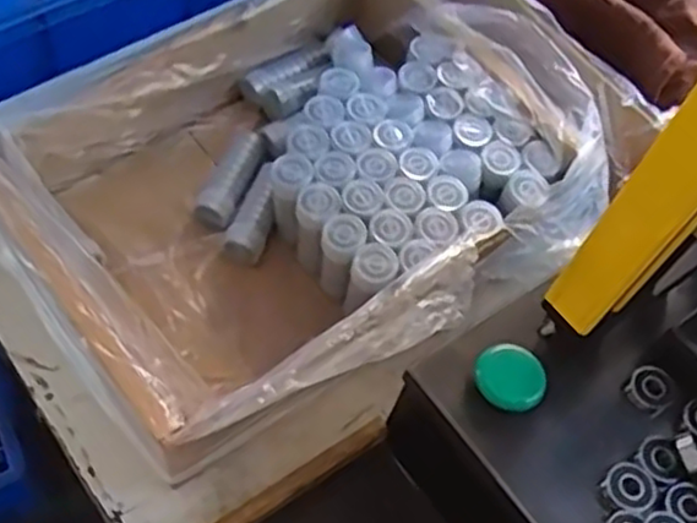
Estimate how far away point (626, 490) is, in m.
0.41
